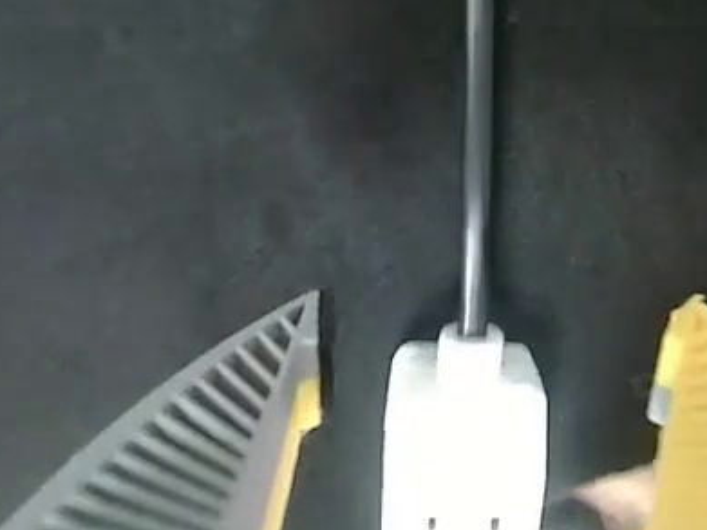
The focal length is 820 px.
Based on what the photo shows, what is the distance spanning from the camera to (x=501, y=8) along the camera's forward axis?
132 mm

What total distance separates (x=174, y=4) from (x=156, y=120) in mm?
21

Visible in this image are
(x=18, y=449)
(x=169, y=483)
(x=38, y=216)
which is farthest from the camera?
(x=18, y=449)

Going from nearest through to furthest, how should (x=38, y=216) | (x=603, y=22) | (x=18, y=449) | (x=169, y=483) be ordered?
(x=169, y=483), (x=603, y=22), (x=38, y=216), (x=18, y=449)

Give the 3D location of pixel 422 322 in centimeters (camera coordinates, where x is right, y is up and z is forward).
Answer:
(1.3, -1.1, 16.1)

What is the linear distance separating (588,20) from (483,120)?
0.077 feet

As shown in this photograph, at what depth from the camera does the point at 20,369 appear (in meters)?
0.17

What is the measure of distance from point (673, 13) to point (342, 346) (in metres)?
0.09

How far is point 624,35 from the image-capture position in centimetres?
13.3

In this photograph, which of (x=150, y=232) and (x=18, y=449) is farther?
(x=18, y=449)

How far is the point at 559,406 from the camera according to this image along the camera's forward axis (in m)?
0.17

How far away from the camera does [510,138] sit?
0.468 ft

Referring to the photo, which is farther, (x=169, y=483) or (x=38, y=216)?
(x=38, y=216)

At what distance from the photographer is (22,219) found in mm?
155

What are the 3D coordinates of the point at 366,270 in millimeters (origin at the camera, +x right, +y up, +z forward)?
(2, -1, 157)

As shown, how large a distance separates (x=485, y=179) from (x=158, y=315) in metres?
0.07

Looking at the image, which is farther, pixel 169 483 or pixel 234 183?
pixel 234 183

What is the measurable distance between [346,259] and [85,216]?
0.05 meters

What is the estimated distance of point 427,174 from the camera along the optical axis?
14.7cm

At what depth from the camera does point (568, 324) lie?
0.16 m

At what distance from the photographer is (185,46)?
0.451 ft

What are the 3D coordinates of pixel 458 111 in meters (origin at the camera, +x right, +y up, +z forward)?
(0.018, 0.027, 0.141)

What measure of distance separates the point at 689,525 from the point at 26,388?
135 mm
